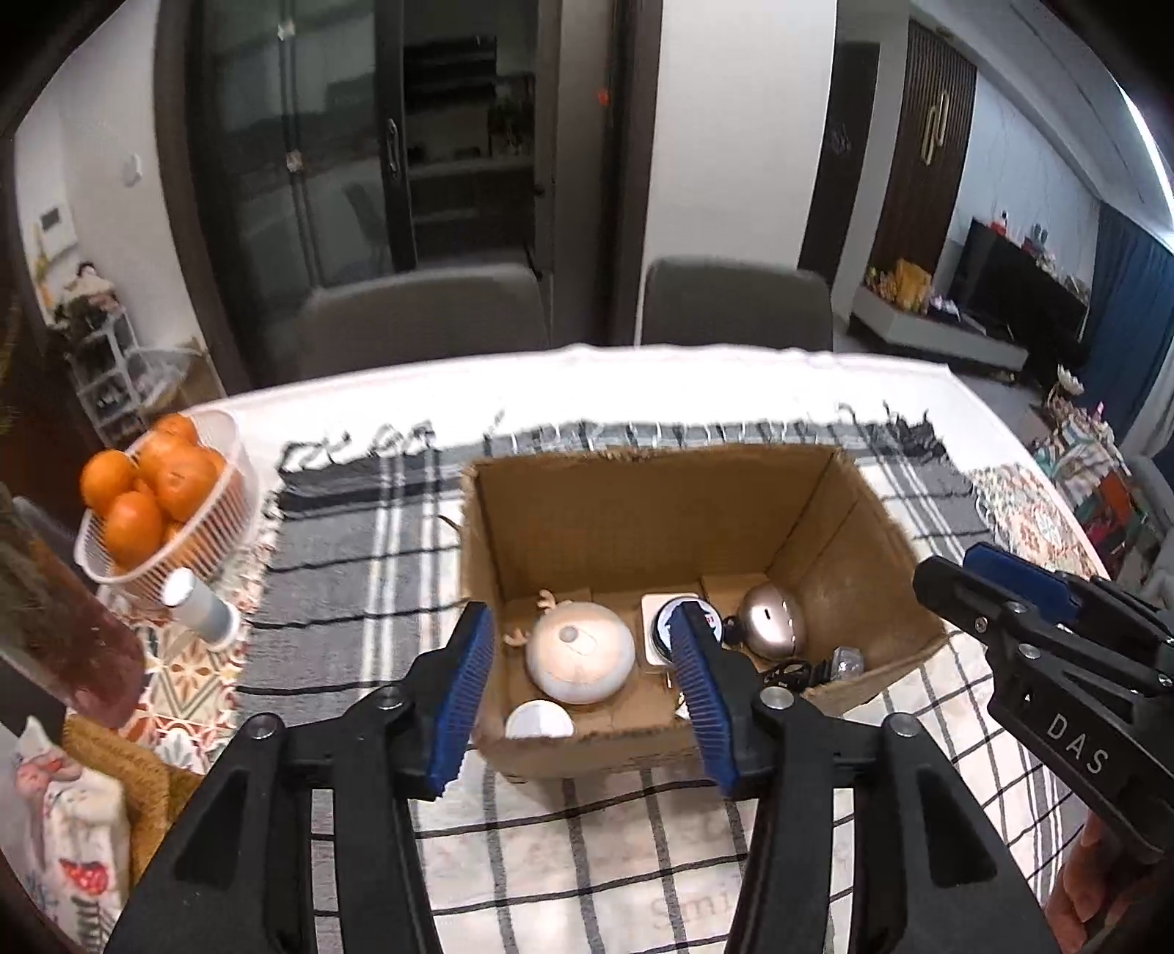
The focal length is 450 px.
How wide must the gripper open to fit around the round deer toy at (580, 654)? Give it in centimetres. It measures about 7.0 cm.
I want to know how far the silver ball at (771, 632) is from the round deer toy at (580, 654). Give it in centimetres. Looks like 13.7 cm.
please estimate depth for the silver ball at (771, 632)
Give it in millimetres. I'd say 291 mm.
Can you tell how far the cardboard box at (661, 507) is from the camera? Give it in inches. It's about 10.9 in away.
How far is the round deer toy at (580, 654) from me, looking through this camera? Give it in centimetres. The depth is 26.7 cm.
